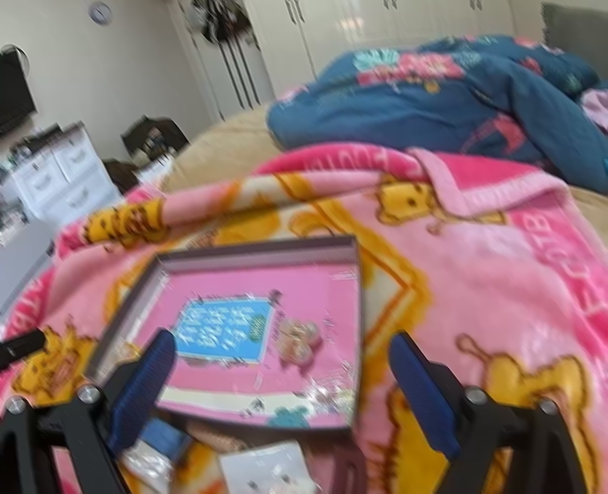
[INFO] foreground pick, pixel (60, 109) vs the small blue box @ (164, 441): the small blue box @ (164, 441)
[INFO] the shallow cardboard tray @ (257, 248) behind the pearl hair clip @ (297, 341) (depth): 12.3 centimeters
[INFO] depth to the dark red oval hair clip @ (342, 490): 15.0 centimeters
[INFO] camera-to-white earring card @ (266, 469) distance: 17.1 centimeters
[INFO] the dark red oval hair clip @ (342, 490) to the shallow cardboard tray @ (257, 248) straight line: 30.0 centimeters
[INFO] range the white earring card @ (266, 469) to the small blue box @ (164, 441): 9.5 centimeters
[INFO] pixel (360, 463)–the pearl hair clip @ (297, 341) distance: 12.5 centimeters
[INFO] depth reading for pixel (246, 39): 247.4 centimeters
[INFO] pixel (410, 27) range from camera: 180.3 centimeters
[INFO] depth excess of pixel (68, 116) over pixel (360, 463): 113.9 centimeters
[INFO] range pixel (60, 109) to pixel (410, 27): 270.5 centimeters
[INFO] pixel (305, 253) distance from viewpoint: 37.1 centimeters
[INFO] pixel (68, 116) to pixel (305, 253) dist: 202.1 centimeters
